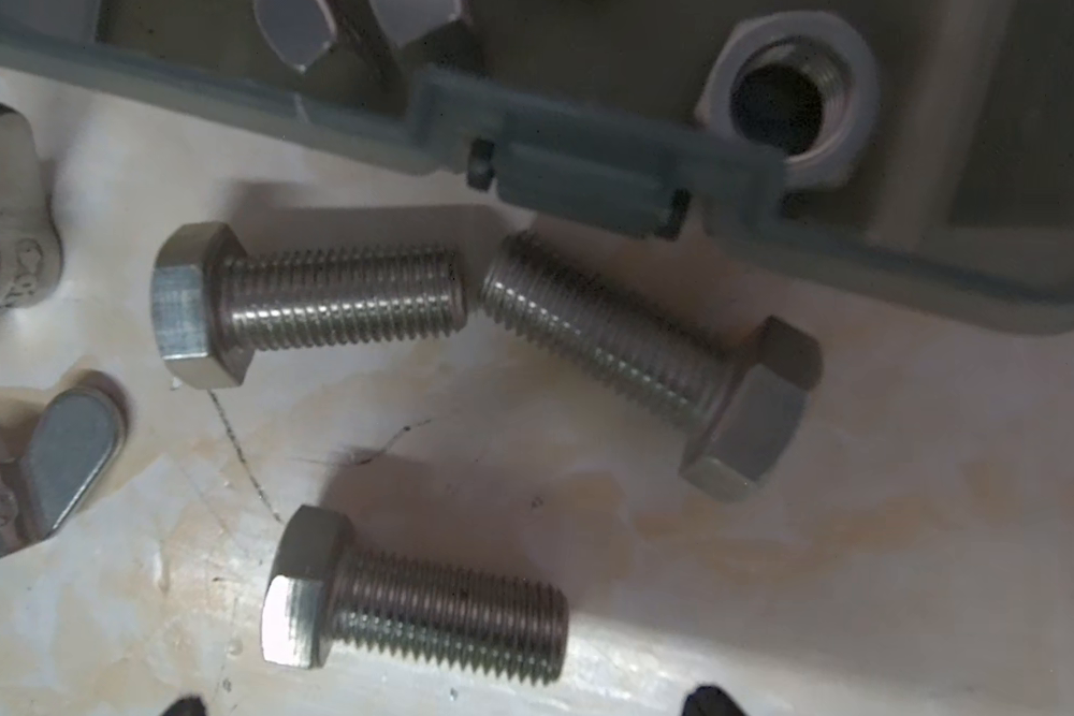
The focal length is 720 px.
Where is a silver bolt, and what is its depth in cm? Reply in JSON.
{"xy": [441, 612], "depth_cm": 12.2}
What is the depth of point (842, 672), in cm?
12.4
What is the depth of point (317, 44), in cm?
10.6
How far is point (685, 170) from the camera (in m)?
0.076
